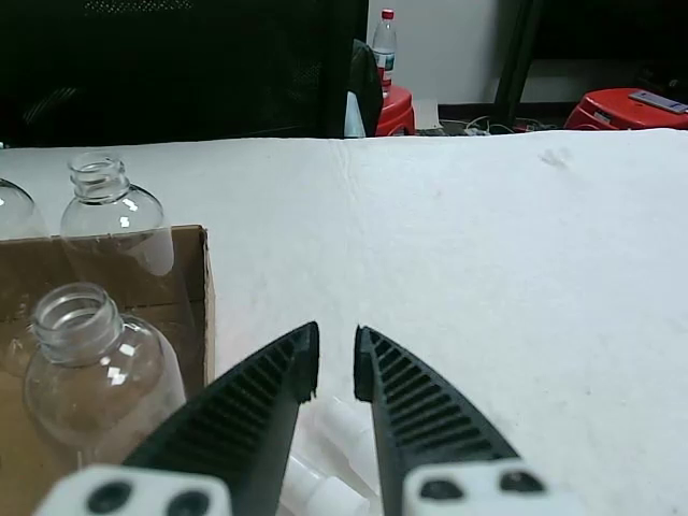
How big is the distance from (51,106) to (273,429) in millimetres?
618

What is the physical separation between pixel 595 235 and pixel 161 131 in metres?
0.511

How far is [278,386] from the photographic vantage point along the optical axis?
108 mm

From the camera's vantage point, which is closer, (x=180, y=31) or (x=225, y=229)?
(x=225, y=229)

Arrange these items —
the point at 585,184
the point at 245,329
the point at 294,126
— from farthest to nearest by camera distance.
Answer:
the point at 294,126 → the point at 585,184 → the point at 245,329

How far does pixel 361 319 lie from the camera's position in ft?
0.971

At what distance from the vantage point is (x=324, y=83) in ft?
2.033

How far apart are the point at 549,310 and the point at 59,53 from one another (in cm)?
55.2

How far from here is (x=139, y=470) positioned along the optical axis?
77mm

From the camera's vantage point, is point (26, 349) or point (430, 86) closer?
point (26, 349)

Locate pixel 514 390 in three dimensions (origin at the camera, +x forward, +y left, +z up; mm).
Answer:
(262, -85, -71)

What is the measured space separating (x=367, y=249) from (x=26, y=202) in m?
0.203

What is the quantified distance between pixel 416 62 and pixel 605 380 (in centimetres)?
205.6

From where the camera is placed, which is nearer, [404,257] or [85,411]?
[85,411]

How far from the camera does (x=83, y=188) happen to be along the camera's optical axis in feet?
0.641

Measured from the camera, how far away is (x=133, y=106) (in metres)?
0.581

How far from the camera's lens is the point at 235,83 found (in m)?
0.589

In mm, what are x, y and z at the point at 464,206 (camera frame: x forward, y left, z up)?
(396, -89, 42)

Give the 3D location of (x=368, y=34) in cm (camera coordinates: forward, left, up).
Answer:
(178.2, -4.5, 82.0)

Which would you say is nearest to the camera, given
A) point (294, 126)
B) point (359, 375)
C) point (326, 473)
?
point (359, 375)

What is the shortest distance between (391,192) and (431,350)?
167 millimetres

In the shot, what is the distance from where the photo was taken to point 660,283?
335 mm

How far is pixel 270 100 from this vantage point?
61.9 cm
